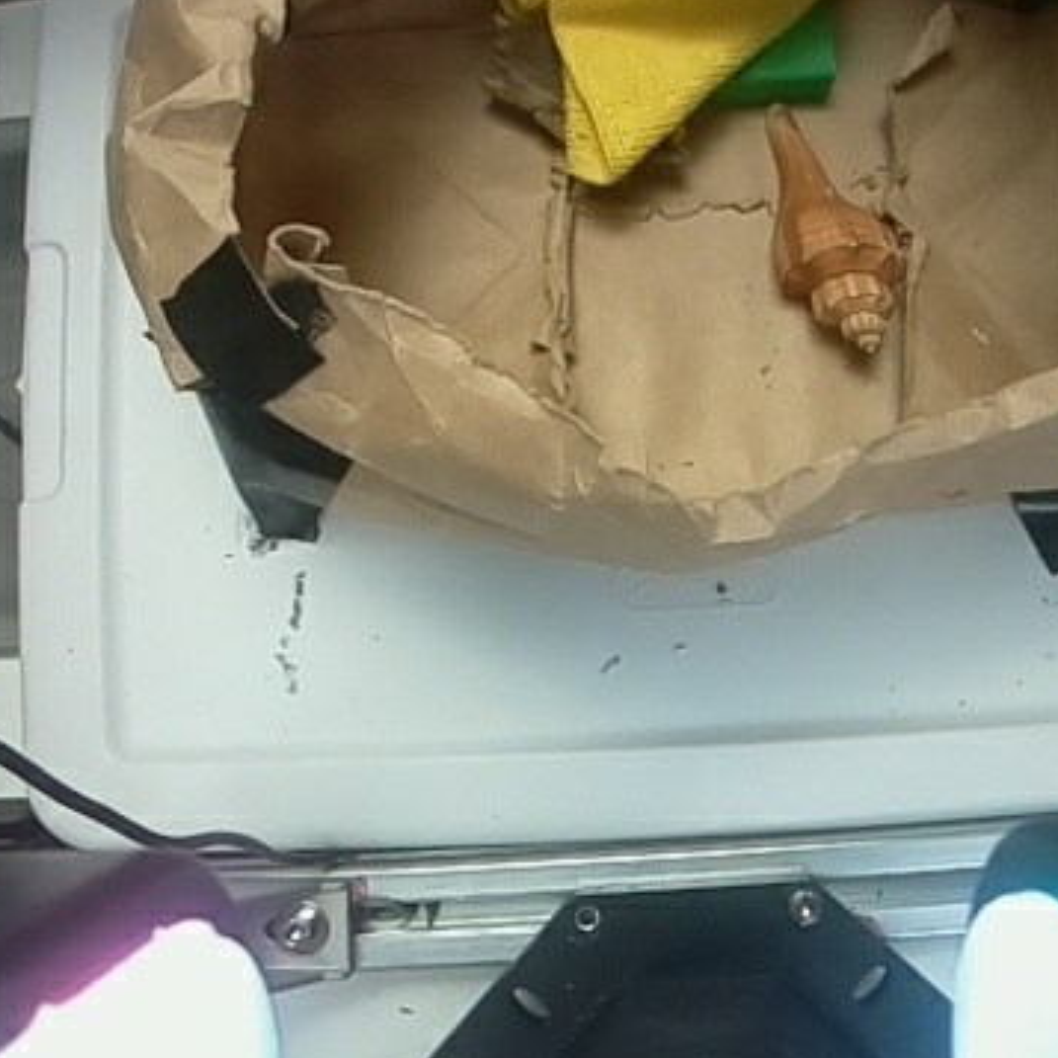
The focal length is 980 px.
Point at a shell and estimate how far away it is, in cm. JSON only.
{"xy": [837, 256], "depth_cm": 27.5}
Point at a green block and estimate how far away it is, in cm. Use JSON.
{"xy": [789, 72], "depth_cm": 29.1}
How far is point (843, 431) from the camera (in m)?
0.292
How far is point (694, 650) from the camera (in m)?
0.288
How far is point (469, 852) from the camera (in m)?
0.287
